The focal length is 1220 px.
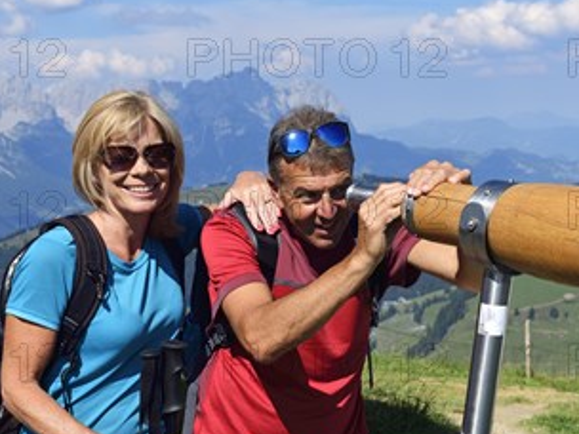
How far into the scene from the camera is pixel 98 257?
3.33 metres

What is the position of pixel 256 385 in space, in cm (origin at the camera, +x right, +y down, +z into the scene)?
(-9, 44, 321)

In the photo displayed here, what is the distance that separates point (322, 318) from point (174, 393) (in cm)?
60

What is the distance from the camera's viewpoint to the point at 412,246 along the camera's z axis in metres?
3.34

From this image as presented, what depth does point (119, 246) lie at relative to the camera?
3442mm

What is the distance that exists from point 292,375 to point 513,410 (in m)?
13.4

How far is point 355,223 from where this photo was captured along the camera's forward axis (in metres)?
3.30

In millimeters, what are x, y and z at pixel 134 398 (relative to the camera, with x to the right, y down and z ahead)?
(-435, 511, 3451)

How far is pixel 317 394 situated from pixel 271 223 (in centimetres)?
47

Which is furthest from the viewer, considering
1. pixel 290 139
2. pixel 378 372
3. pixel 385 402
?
pixel 378 372

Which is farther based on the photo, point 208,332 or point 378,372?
point 378,372

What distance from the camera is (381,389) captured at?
16.3 meters

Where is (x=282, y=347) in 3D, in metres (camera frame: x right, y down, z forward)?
(-0.02, 0.30, 2.76)

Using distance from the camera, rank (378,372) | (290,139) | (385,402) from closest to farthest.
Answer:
(290,139) < (385,402) < (378,372)

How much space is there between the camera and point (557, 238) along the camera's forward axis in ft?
7.34

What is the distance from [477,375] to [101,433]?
134 cm

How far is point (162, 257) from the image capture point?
3535 mm

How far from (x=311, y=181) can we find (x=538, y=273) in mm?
868

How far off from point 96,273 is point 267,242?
0.49 m

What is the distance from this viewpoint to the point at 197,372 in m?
3.51

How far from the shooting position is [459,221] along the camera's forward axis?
2433 millimetres

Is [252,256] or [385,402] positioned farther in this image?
[385,402]

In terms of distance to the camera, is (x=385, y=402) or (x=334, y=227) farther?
(x=385, y=402)
